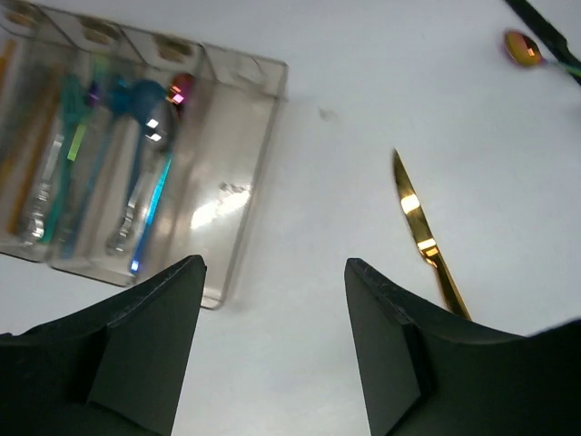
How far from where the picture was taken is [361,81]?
1.243 ft

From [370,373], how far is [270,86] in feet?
1.031

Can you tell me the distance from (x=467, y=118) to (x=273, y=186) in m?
0.218

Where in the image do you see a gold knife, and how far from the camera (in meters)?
(419, 236), 0.359 meters

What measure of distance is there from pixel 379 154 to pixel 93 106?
0.306 metres

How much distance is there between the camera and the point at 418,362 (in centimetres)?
6.8

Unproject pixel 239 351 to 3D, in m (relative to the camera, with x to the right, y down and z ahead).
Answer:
(-0.047, 0.126, 0.350)

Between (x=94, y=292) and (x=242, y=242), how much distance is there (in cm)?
15.8

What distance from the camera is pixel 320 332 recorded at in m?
0.351

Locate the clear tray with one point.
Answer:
(238, 127)

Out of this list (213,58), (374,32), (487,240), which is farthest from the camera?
(374,32)

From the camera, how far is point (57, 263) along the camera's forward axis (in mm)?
359

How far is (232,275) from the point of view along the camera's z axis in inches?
14.09

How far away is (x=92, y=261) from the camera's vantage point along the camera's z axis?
359 mm

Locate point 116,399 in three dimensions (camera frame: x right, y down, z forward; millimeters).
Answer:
(-37, 38, 76)

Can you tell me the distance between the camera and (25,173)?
36.6 centimetres

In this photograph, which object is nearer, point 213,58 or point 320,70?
point 213,58

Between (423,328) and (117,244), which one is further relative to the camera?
(117,244)

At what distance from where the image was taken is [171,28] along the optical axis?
1.274 feet
